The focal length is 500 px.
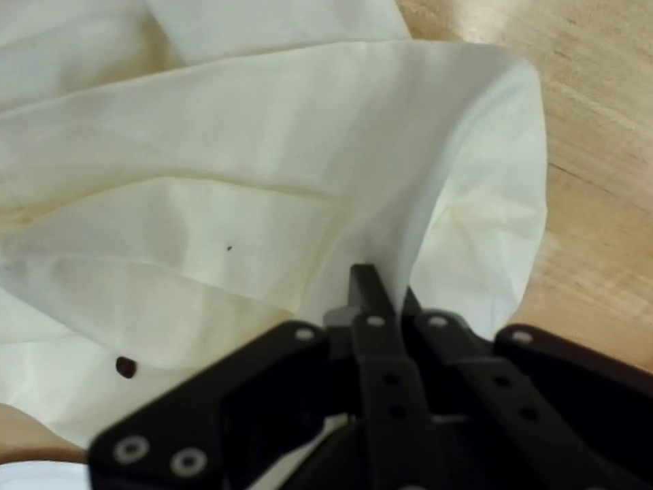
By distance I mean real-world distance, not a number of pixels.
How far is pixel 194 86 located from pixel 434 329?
0.130m

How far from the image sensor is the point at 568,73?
22.0 centimetres

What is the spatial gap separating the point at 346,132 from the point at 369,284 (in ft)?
0.220

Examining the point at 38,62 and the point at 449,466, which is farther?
the point at 38,62

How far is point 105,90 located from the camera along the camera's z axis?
7.44 inches

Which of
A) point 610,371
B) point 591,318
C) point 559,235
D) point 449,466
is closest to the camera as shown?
point 449,466

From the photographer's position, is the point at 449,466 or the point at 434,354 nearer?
the point at 449,466

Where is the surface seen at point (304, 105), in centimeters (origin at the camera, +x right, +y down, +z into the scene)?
(-0.9, -5.4, 19.2)

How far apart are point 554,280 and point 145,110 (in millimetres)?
229

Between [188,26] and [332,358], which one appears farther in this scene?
[188,26]

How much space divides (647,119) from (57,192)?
261 millimetres

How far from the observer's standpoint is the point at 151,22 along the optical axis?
188 millimetres

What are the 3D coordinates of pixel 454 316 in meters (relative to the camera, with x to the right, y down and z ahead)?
(0.033, 0.018, 0.132)

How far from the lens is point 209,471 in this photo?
8.4 cm

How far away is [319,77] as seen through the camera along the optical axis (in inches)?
7.43

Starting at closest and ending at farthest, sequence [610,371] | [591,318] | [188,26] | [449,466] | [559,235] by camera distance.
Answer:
1. [449,466]
2. [610,371]
3. [188,26]
4. [559,235]
5. [591,318]

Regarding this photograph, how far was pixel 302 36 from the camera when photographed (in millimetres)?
189

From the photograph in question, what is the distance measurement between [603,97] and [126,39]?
0.664 ft

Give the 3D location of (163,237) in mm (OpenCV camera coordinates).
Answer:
(-70, -3, 208)

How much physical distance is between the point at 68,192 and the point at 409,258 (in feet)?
0.491

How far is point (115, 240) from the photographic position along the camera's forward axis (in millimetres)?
207

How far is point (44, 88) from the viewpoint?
195mm

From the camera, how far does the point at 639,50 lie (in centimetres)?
21.6
